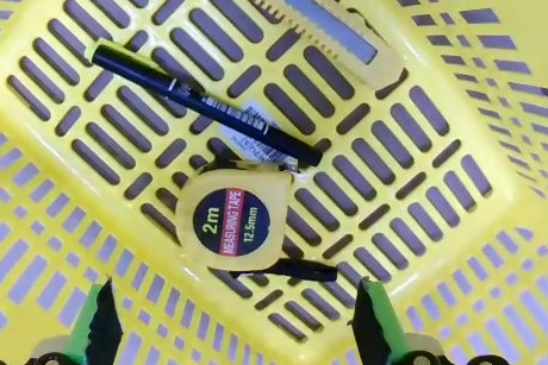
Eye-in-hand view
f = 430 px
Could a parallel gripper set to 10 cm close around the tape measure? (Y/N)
Y.
